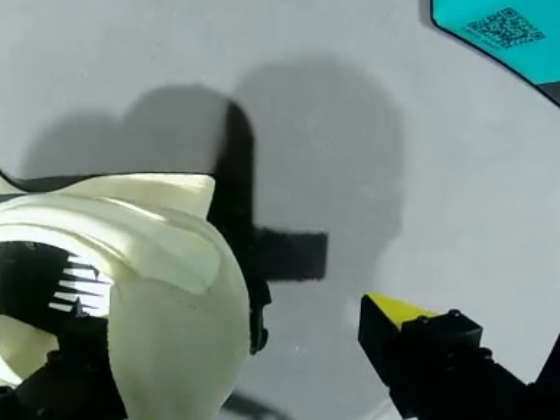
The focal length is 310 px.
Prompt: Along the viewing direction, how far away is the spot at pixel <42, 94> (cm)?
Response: The depth is 12.9 centimeters.

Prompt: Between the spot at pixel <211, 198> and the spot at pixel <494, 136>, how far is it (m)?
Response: About 0.204 meters, straight-line.

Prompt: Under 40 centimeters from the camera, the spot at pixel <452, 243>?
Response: yes

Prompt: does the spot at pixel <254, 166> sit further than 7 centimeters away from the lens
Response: yes

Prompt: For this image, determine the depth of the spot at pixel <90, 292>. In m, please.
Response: Approximately 0.115 meters.

